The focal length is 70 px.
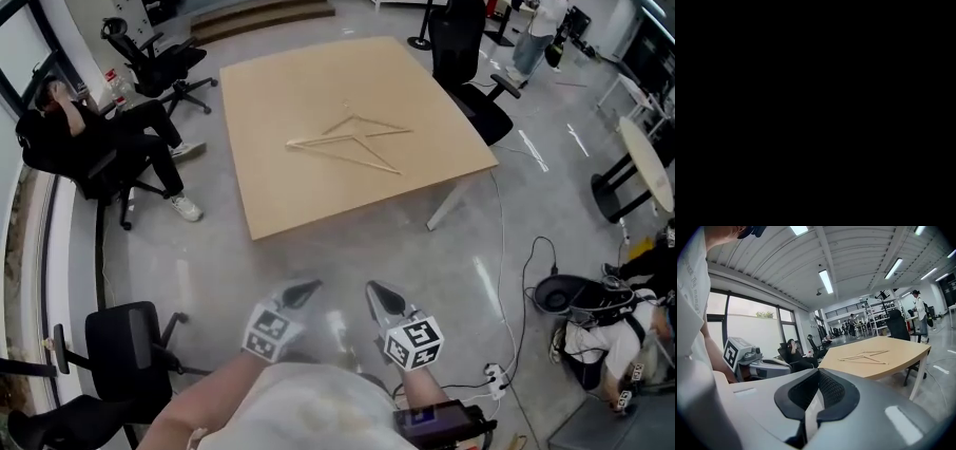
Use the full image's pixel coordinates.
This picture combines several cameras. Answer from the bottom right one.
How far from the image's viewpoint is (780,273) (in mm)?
1259

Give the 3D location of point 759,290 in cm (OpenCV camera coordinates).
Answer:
(-156.7, -124.8, 134.0)

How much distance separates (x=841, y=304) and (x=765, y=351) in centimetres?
478.9

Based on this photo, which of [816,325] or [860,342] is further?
[816,325]

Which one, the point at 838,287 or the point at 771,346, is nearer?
the point at 771,346

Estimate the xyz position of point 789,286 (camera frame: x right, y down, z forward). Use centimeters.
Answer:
(-90.1, -167.9, 190.1)

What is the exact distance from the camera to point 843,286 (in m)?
2.470

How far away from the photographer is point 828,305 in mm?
3683

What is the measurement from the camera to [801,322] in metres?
3.047

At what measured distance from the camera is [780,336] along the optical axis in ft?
7.621

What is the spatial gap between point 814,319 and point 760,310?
3.341 m

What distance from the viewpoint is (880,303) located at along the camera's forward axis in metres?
2.439

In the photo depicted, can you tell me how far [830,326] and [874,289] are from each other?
3.532 meters

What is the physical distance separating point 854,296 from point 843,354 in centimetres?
381.3

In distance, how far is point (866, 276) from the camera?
1.825 metres

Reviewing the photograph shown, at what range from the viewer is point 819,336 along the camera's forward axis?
376.0 centimetres
